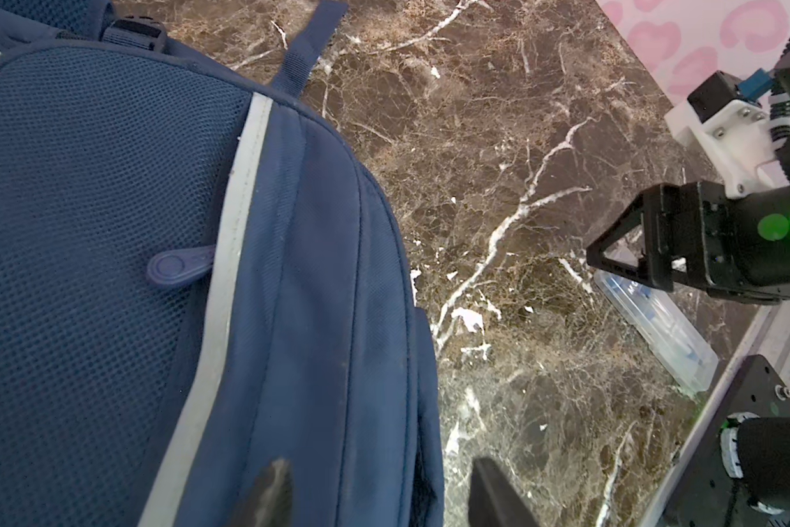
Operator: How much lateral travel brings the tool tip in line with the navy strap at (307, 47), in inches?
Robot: 2.3 inches to the left, approximately.
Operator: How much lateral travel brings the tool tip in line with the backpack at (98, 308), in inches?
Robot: 3.7 inches to the left, approximately.
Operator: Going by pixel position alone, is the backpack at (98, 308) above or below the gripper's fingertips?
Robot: In the picture, the backpack at (98, 308) is above the gripper's fingertips.
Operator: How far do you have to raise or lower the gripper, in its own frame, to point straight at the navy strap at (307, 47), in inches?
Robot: Move 2.3 inches up.
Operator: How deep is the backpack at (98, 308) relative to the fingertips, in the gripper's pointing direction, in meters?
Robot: That'd be 0.056 meters.
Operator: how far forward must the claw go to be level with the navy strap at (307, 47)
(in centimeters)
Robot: Approx. 30.7 centimeters.
